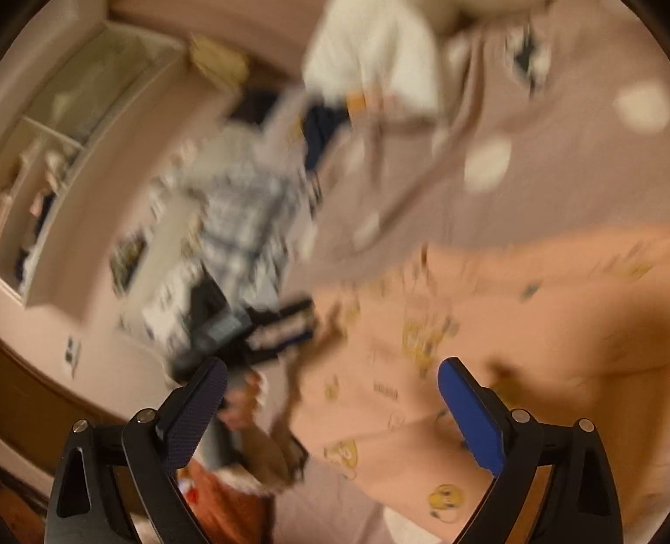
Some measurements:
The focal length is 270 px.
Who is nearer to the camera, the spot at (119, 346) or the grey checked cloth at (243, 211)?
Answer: the grey checked cloth at (243, 211)
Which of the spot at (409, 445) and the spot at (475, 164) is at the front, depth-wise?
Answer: The spot at (409, 445) is closest.
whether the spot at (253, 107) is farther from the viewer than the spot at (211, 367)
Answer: yes
